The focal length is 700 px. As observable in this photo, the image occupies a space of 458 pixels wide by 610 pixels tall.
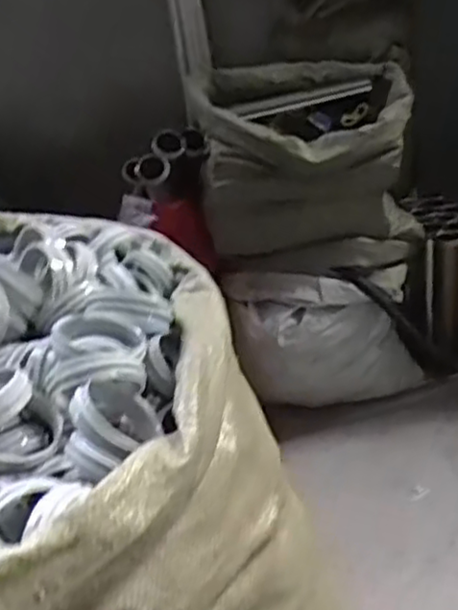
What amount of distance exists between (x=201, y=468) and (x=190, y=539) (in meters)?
0.046

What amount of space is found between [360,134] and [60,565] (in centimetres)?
111.7

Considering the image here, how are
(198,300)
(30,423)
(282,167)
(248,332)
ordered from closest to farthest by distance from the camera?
1. (30,423)
2. (198,300)
3. (282,167)
4. (248,332)

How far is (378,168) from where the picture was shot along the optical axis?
137.0cm

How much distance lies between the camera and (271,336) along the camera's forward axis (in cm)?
147.6

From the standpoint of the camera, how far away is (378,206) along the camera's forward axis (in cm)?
143.0

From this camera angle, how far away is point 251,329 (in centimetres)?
148.6

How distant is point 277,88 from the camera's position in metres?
1.566

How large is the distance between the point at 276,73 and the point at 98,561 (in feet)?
4.392

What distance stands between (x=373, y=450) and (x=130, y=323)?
1066mm

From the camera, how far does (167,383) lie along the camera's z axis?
471 mm

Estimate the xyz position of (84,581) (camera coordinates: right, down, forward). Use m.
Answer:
(-0.072, 0.136, 0.341)

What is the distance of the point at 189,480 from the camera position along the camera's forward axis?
1.251ft

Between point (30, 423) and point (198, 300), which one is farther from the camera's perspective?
point (198, 300)

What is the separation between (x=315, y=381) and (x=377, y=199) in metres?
0.428

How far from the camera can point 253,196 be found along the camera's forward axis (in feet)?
4.464

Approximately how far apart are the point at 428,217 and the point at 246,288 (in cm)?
45.5

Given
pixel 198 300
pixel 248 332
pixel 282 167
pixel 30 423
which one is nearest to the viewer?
pixel 30 423

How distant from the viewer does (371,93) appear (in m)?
1.405

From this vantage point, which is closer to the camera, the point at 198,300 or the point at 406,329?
the point at 198,300

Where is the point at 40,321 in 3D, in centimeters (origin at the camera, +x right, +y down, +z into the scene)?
(-13.6, 1.2, 52.0)

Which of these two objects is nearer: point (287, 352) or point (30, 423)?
point (30, 423)

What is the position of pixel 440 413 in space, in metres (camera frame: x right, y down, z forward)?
(0.459, 0.235, 1.484)
